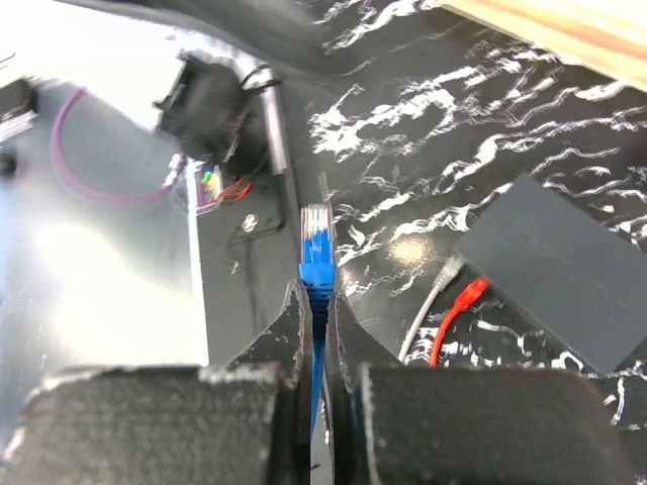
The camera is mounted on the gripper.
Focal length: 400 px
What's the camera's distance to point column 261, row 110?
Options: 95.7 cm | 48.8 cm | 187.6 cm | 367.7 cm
48.8 cm
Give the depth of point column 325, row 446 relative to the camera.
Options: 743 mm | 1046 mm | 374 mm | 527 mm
374 mm
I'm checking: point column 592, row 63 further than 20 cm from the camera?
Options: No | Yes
Yes
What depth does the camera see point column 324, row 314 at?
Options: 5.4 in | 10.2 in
5.4 in
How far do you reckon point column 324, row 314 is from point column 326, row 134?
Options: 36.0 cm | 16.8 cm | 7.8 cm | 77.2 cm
36.0 cm
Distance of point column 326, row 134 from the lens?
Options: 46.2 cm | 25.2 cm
46.2 cm
